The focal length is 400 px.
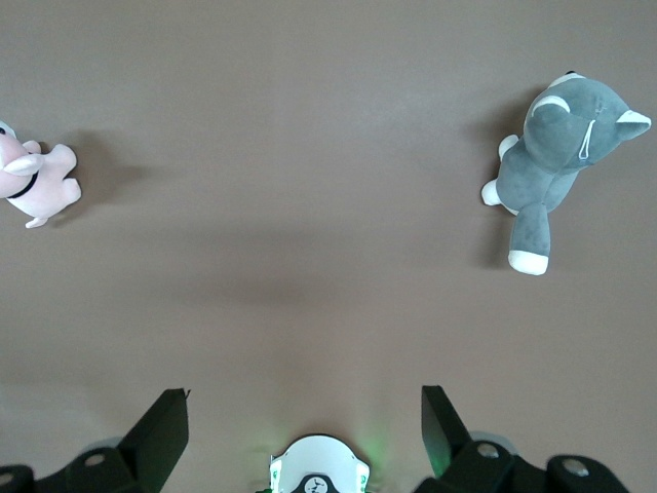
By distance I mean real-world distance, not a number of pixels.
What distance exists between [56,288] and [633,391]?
3.458ft

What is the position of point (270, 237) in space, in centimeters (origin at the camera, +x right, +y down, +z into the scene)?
(-10.2, -1.7, 67.2)

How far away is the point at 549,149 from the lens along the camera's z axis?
1.642ft

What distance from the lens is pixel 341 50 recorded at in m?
0.603

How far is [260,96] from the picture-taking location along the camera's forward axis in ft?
2.042

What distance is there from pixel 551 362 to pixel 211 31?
2.597 feet

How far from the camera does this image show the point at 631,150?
61.6 cm

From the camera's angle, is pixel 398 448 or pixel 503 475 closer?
pixel 503 475

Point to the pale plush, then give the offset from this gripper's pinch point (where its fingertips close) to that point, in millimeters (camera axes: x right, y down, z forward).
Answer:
(36, 180), offset (-430, -161, 424)

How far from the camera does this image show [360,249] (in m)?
0.670

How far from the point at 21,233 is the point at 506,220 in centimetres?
83.2

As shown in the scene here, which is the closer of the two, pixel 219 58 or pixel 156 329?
pixel 219 58

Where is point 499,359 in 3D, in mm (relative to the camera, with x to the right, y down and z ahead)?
(300, 200, 705)

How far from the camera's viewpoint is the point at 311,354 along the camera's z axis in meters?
0.717

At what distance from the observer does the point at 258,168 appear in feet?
2.124

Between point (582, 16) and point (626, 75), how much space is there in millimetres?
111

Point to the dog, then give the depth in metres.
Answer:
(554,165), 0.515 metres

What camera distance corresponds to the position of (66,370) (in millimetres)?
745
